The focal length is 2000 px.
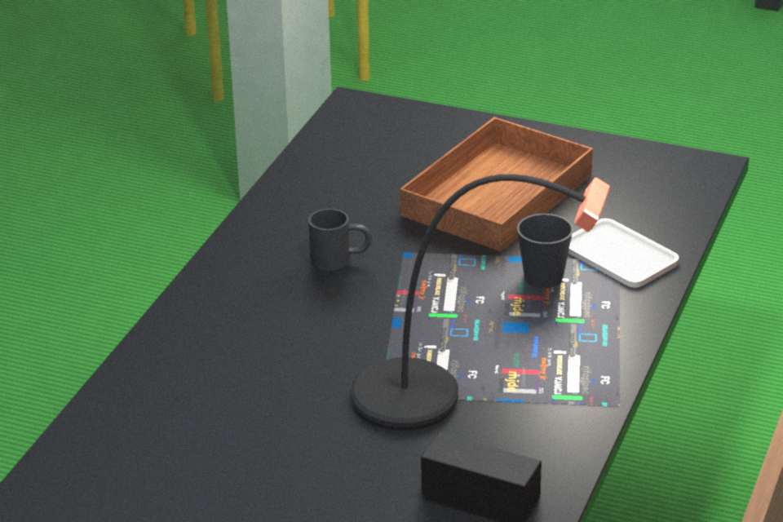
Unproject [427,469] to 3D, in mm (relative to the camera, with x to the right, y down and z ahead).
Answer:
(50, 287, 2754)

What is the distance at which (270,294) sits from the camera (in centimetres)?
320.1

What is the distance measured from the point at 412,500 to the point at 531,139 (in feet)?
3.164

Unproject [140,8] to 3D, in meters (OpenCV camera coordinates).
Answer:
(-0.686, -0.690, 5.466)

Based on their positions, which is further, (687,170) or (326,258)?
(687,170)

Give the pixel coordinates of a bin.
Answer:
(500, 201)

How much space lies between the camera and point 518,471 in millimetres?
2717

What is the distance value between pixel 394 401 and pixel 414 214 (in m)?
0.527

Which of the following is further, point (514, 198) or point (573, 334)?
point (514, 198)

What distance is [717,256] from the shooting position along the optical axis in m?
4.391

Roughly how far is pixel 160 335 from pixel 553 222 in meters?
0.654

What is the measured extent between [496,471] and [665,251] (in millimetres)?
703

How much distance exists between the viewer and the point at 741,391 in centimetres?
398.3

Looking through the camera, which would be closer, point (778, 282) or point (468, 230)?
point (468, 230)

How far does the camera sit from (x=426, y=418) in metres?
2.902

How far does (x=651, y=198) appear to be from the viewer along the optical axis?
11.245 feet

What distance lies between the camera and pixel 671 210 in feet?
11.133

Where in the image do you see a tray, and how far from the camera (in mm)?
[622,253], 3280 mm

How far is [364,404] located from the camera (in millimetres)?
2925
